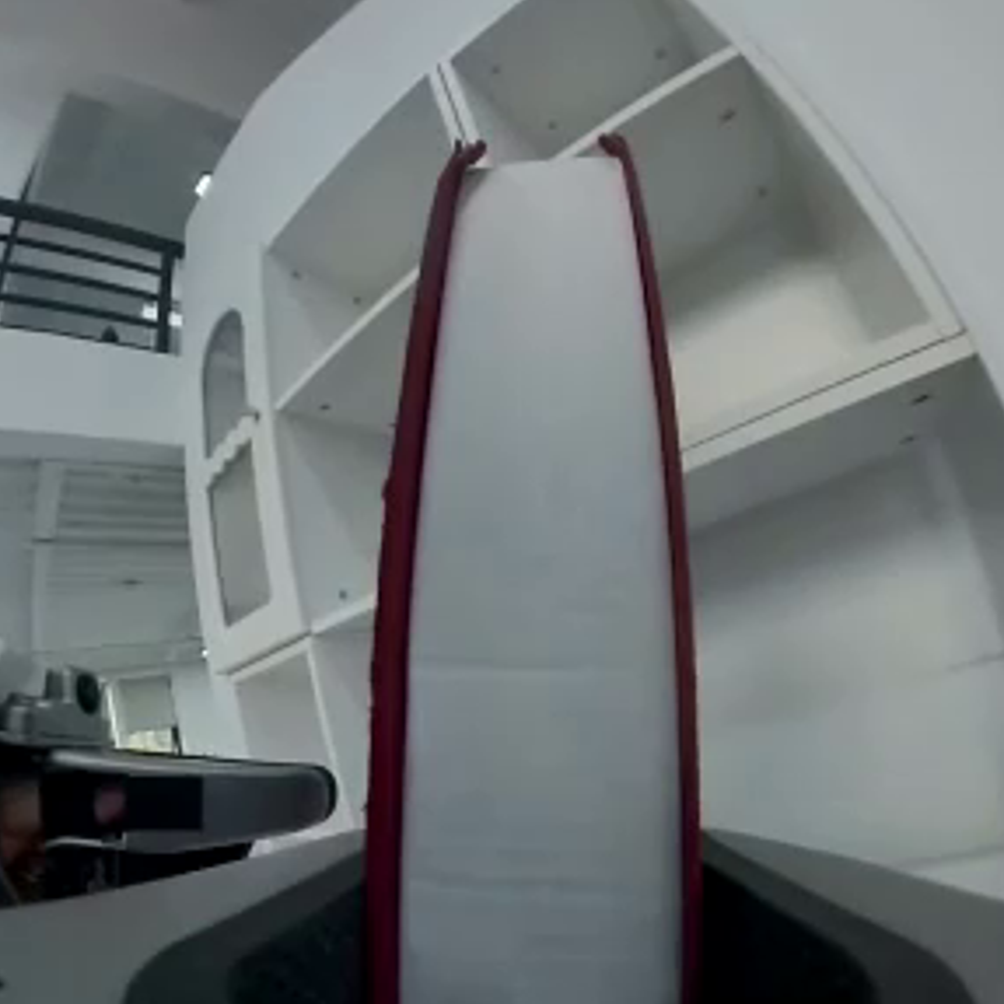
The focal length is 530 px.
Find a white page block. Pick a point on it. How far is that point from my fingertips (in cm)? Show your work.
Where the fingertips would meet: at (515, 819), depth ~ 10.7 cm
White page block: at (543, 694), depth ~ 8.4 cm
Ahead = object depth - fingertip depth = 8.4 - 10.7 = -2.3 cm
Right of the fingertips ~ 0.6 cm
Down from the fingertips ~ -3.3 cm
Straight-line distance = sqrt(ahead**2 + right**2 + down**2) = sqrt((-2.3)**2 + 0.6**2 + (-3.3)**2) = 4.1 cm
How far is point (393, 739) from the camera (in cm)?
8.2
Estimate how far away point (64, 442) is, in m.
1.575
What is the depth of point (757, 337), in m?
0.562
